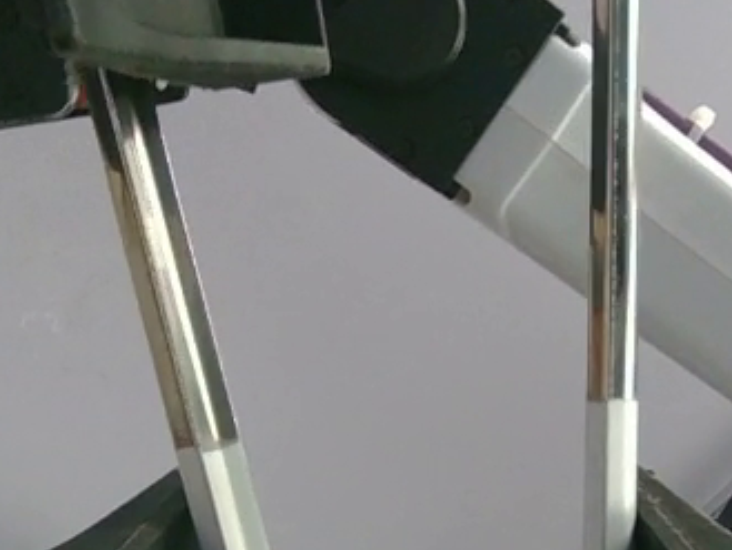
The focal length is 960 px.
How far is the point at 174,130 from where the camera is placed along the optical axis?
57.8cm

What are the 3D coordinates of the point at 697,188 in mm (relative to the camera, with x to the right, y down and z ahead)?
(95, -25, 270)

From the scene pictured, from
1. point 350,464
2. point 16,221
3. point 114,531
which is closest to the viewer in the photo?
point 114,531

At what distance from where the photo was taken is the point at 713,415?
0.666 m

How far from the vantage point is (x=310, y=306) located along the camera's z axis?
2.021 feet

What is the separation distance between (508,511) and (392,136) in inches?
18.67

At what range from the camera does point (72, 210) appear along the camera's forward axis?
22.80 inches

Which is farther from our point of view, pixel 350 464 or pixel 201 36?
pixel 350 464

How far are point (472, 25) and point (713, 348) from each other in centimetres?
11.9

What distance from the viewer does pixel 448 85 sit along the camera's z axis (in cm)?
25.1

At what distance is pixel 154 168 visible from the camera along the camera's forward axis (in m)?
0.121

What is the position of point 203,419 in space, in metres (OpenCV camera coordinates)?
(-0.020, 0.018, 0.118)

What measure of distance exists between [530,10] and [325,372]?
40.5 centimetres

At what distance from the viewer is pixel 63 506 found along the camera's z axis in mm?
616

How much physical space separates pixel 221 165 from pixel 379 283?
123 millimetres

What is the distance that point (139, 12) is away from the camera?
0.372 ft

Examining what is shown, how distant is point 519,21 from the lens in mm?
250

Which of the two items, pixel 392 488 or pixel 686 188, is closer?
pixel 686 188

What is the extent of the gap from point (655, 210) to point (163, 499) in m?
0.189

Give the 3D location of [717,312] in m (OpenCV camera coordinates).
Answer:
(0.105, 0.011, 0.277)

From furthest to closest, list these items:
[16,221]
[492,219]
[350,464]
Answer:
[350,464]
[16,221]
[492,219]

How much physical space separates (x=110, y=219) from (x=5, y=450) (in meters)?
0.160
